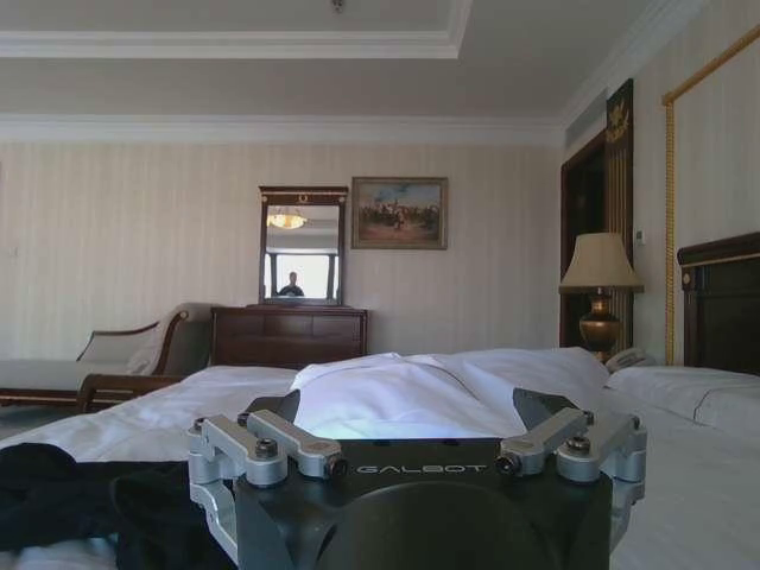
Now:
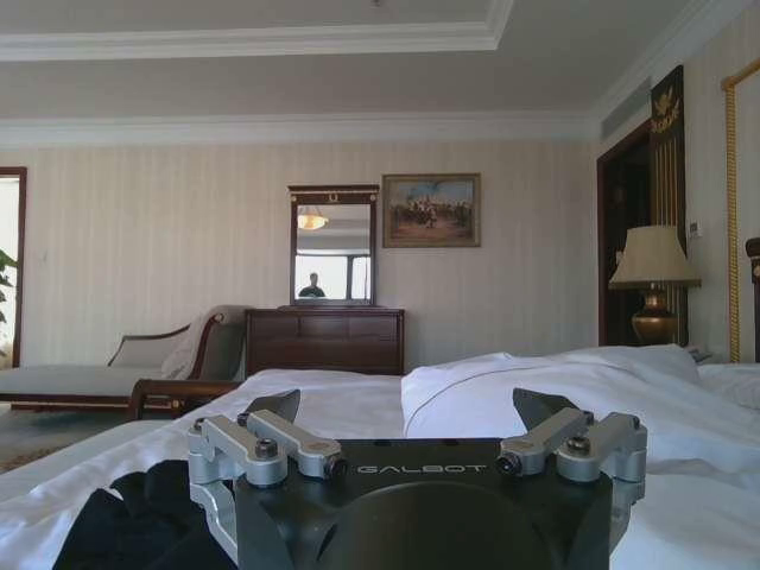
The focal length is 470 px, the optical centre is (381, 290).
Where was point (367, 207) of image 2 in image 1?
[336, 208]
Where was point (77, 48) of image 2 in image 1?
[44, 46]
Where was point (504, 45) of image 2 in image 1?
[464, 54]
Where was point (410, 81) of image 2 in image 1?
[376, 86]
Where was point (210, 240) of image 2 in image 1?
[181, 238]
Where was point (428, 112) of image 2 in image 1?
[397, 116]
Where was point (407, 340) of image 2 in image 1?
[371, 339]
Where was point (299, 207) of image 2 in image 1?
[270, 207]
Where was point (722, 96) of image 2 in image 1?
[663, 111]
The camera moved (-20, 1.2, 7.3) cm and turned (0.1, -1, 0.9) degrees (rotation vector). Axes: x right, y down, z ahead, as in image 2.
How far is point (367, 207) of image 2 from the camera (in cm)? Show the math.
In image 1: (336, 208)
Lens distortion: small
Corrected for the turn = (336, 208) rotated by (-0.1, 1, -0.9) degrees = (343, 210)
Parallax in x = 343 − 367 = -24 px
Pixels from centre = 343 − 381 = -38 px
Depth = (focal length × move right − pixels from centre × move ahead) / parallax = (470 × (-20) − (-38) × 7.3) / (-24) = (-9400 − (-277.4)) / (-24) = -9122.6 / (-24) = 380.1 cm
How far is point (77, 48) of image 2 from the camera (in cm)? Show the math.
In image 1: (44, 46)
Lens distortion: small
Corrected for the turn = (44, 46) rotated by (-0.1, 1, -0.9) degrees = (53, 55)
Parallax in x = 53 − 77 = -24 px
Pixels from centre = 53 − 381 = -328 px
Depth = (focal length × move right − pixels from centre × move ahead) / parallax = (470 × (-20) − (-328) × 7.3) / (-24) = (-9400 − (-2394.4)) / (-24) = -7005.6 / (-24) = 291.9 cm
